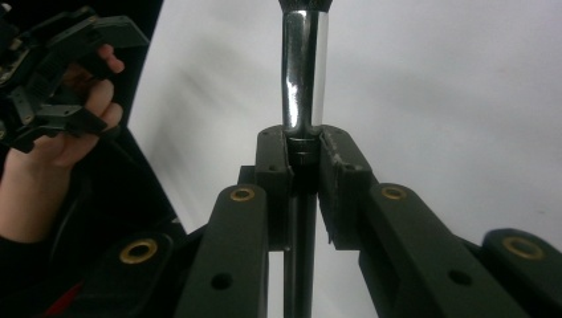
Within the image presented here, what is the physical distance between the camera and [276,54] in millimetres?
239

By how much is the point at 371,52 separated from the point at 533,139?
3.66 inches

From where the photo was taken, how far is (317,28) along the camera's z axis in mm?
75

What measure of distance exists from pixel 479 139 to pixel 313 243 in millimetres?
89

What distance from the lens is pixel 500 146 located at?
0.390ft

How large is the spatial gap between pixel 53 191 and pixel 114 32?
0.207m

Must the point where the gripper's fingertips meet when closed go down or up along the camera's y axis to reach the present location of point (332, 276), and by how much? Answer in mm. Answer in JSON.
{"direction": "down", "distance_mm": 63}

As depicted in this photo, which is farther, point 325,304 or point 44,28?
point 44,28

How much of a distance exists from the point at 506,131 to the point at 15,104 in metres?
0.302

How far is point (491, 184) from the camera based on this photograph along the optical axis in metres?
0.119

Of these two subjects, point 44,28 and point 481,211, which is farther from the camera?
point 44,28

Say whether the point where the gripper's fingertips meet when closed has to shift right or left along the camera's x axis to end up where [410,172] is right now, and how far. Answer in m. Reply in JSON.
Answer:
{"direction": "right", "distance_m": 0.057}

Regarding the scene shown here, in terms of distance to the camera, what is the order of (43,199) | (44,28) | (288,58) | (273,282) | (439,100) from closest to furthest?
(288,58) → (439,100) → (273,282) → (44,28) → (43,199)

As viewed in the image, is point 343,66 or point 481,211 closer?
point 481,211

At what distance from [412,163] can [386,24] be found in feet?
0.273

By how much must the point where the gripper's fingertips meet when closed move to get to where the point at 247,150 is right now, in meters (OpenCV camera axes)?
(-0.038, -0.014, 0.138)

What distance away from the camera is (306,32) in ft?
0.247

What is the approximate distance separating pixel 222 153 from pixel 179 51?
0.196 metres

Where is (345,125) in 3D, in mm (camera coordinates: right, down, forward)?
(40, -21, 178)

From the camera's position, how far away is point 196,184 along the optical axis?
0.308 m

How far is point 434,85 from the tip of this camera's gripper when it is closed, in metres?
0.085

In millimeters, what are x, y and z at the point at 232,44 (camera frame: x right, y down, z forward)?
(-49, -117, 293)

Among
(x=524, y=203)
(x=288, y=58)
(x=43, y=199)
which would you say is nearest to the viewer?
(x=288, y=58)

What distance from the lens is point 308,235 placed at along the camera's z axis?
0.309 ft

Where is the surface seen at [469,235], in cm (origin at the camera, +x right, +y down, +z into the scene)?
(8.1, 3.3, 12.2)

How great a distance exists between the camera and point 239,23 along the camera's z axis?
290 mm

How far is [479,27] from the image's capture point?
0.428 feet
